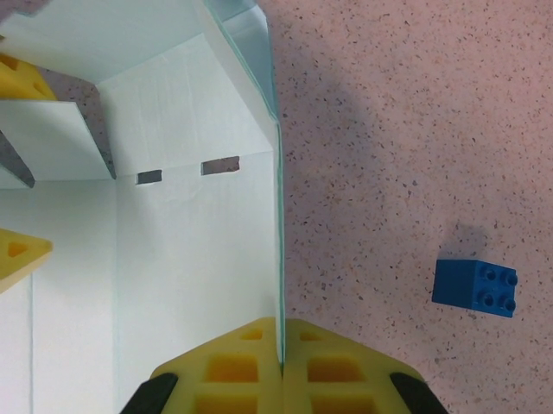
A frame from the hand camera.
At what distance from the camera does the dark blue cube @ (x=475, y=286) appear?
0.212 meters.
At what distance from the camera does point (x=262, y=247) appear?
0.114 meters.
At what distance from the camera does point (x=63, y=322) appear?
0.179 meters.
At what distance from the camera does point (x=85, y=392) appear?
0.179 meters.
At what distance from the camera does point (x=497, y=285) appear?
0.215 meters.
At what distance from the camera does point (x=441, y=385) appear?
0.239 meters.
